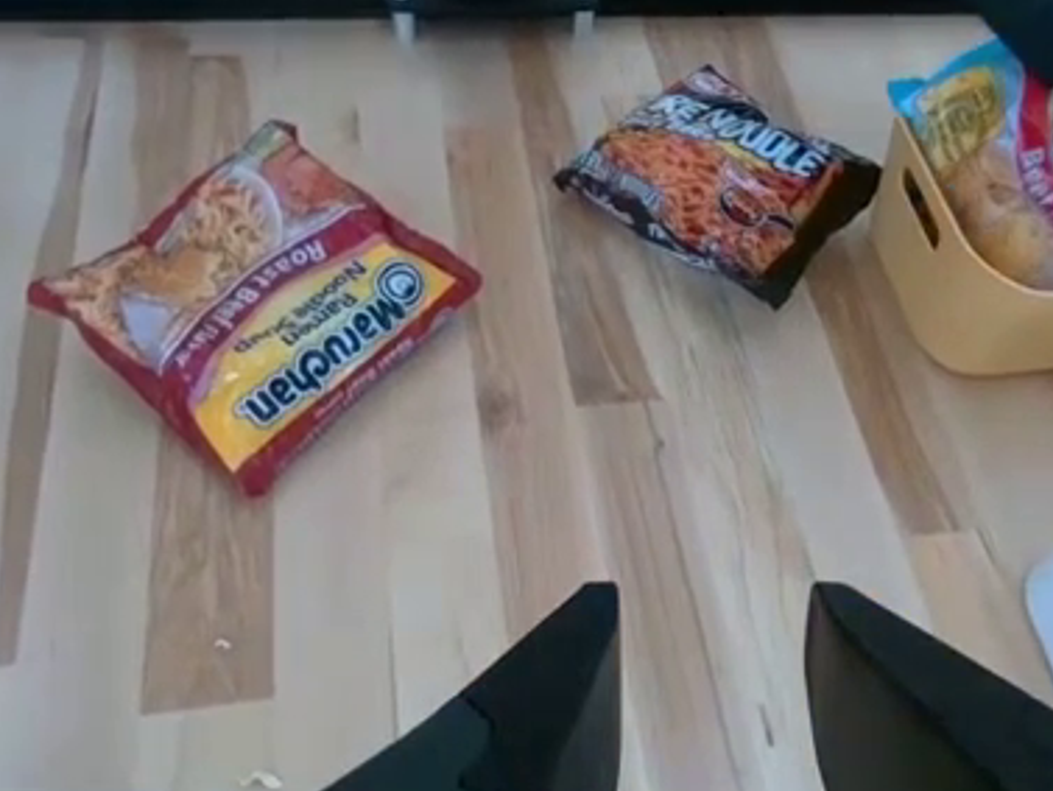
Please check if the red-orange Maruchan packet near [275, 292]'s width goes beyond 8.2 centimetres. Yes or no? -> Yes.
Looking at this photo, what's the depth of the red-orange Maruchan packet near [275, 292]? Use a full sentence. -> The red-orange Maruchan packet near [275, 292] lies at roughly 38.1 centimetres from the camera.
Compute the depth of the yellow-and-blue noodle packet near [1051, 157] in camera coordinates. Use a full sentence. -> In camera coordinates, the yellow-and-blue noodle packet near [1051, 157] has a depth of 38.6 centimetres.
